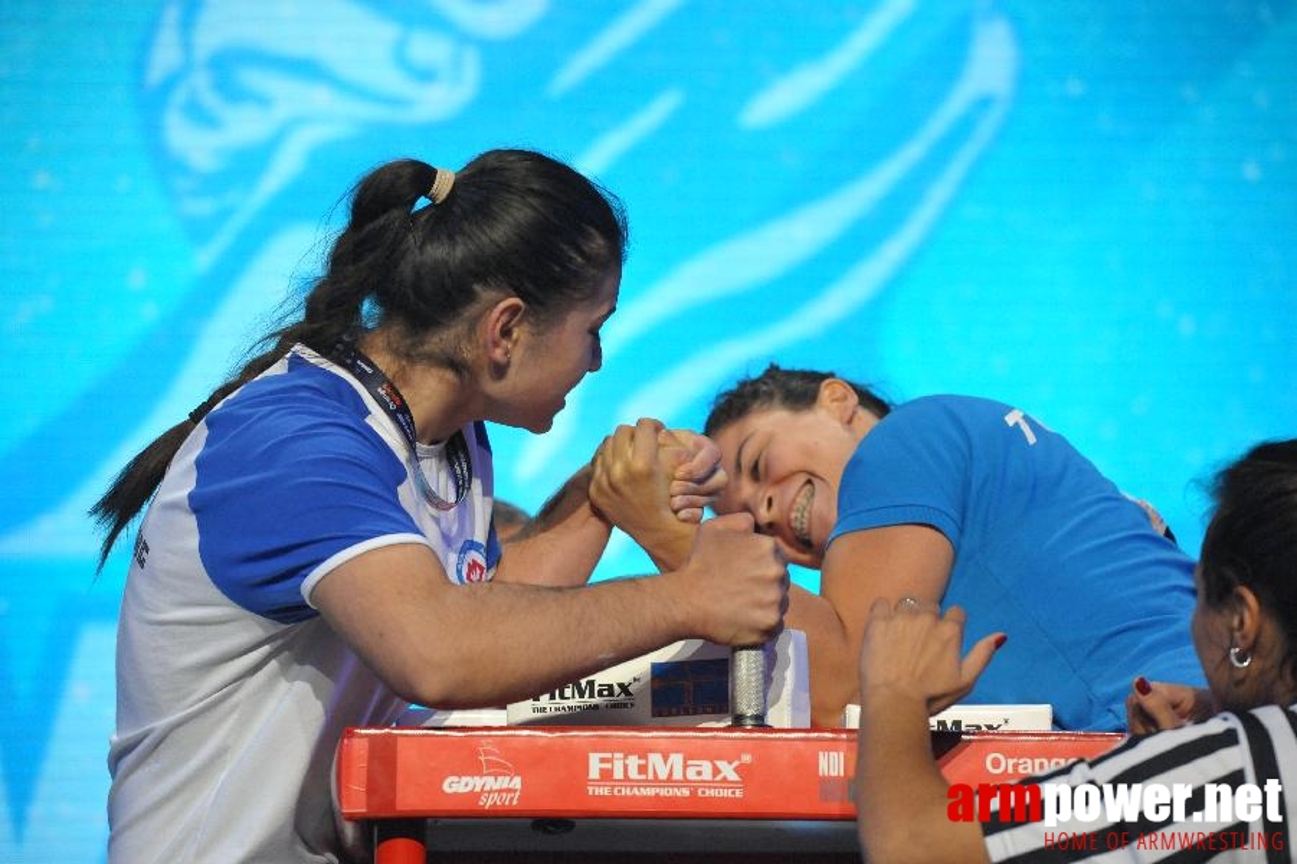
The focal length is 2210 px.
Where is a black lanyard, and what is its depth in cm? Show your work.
Position in the image: (406, 424)
Edges: (340, 340), (464, 496)
Size in the image = sqrt((464 - 340)^2 + (496 - 340)^2) = 199 px
True size: about 18.3 cm
Distance = focal length * true size / size in the image = 2210 * 18.3 / 199 = 203.2 cm
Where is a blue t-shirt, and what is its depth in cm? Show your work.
Position in the image: (1032, 555)
Edges: (888, 416), (1202, 684)
Size in the image = sqrt((1202 - 888)^2 + (684 - 416)^2) = 413 px
True size: about 41.8 cm
Distance = focal length * true size / size in the image = 2210 * 41.8 / 413 = 223.7 cm
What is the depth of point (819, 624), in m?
2.092
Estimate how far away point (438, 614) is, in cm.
174.9
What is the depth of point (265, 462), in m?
1.836
